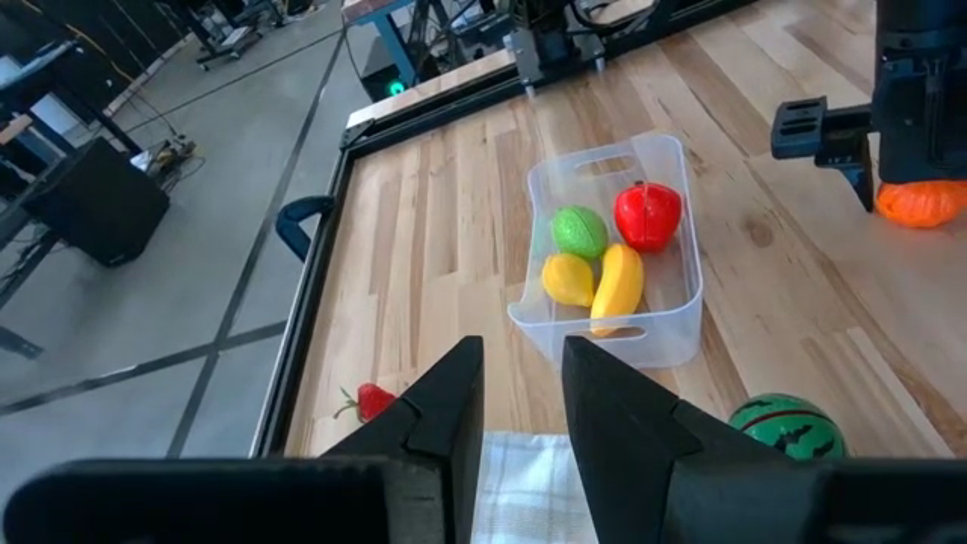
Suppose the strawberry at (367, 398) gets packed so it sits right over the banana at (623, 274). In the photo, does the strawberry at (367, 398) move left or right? right
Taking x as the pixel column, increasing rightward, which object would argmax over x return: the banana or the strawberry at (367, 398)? the banana
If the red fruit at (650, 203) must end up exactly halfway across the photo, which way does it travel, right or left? left
